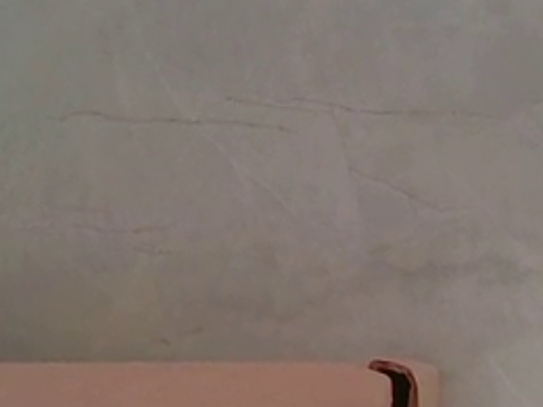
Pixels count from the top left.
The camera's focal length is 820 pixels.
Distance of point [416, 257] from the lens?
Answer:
205 millimeters
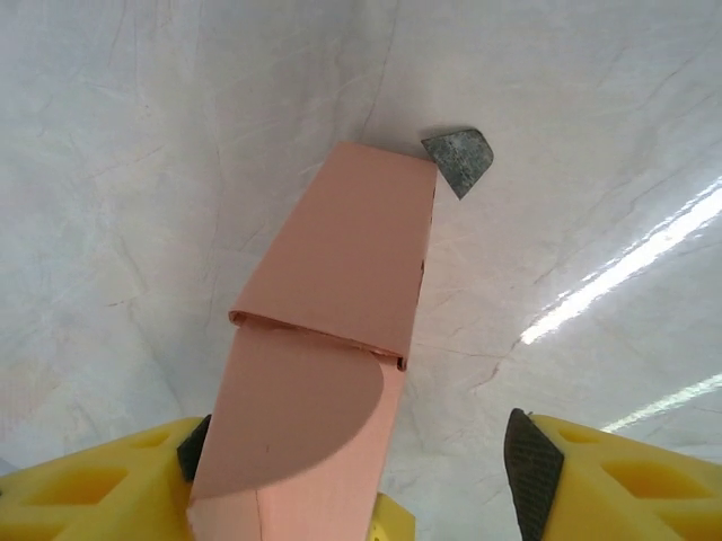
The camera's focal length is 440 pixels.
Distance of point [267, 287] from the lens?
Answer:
100 millimeters
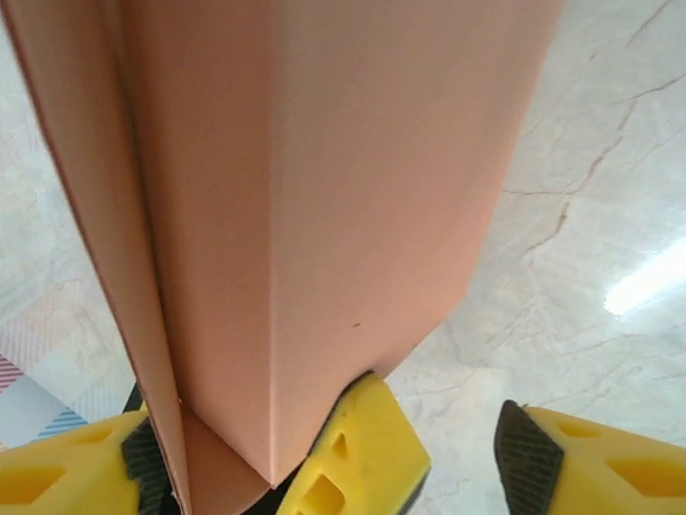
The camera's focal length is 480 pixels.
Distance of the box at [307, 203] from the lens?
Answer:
72 millimeters
